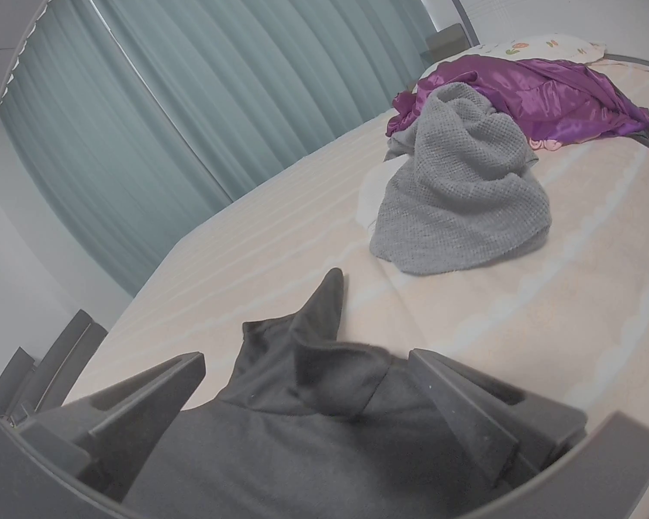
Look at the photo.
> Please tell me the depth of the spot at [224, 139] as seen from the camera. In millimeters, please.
1158 millimeters
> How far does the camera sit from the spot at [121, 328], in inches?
21.7 inches
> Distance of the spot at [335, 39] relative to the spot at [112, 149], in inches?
65.3 inches
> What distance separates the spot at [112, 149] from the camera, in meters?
1.058 meters
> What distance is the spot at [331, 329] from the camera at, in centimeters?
17.5 centimeters
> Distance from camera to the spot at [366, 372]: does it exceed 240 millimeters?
no
